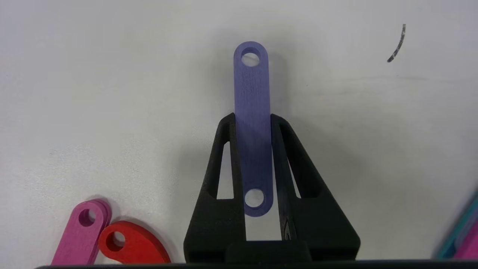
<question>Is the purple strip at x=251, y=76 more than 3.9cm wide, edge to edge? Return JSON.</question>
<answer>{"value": false}</answer>
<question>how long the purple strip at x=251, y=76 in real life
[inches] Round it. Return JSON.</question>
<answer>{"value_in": 3}</answer>
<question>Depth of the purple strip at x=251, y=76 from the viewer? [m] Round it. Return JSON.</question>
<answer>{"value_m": 0.12}</answer>
